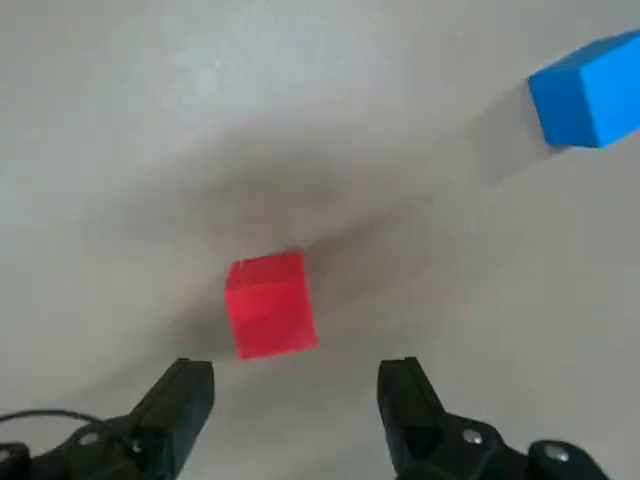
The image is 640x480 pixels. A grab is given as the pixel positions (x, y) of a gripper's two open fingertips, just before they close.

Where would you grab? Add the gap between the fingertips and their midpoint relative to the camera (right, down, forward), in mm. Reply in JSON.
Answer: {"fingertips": [[216, 302], [330, 279]], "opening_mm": 56, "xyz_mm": [-24, 22, 187]}

